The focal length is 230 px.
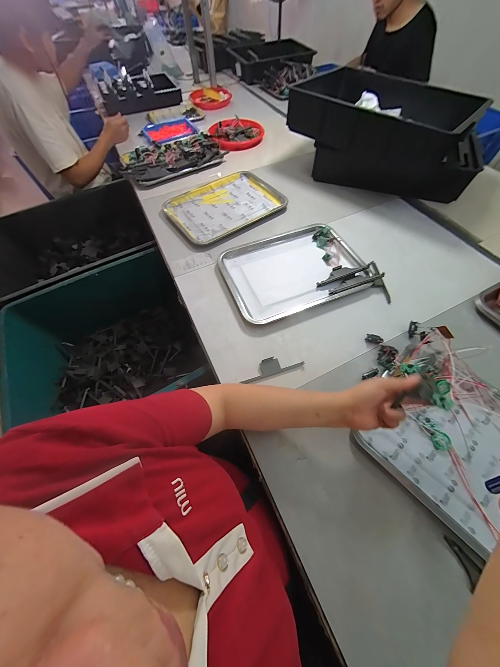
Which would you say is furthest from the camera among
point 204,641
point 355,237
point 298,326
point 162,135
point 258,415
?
point 162,135

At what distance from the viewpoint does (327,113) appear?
2.195 ft

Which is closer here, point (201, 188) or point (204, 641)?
point (204, 641)

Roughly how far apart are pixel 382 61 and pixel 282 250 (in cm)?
155.3

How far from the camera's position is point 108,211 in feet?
3.428

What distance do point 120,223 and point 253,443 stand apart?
1.178 meters

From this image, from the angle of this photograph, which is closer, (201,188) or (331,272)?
(331,272)

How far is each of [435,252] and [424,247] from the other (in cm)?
3.3

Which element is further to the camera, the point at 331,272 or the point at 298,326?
the point at 331,272

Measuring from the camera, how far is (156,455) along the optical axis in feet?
0.753

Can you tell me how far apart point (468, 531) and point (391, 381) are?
0.249m

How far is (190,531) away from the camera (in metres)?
0.215

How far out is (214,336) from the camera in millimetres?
501

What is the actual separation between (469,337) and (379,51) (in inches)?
68.15

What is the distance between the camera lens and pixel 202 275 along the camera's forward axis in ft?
1.983

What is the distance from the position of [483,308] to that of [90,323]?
3.768 ft

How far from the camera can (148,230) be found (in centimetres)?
114.0

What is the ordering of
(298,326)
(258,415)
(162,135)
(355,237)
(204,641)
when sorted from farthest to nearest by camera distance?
(162,135) → (355,237) → (298,326) → (258,415) → (204,641)

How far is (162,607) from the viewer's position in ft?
0.564

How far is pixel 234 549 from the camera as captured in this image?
24.4cm

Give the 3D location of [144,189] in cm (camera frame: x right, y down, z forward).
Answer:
(-37.4, -51.1, 80.3)

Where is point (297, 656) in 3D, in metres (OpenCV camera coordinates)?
(0.044, 0.301, 0.211)

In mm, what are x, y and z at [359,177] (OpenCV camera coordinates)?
(371, -529, 767)
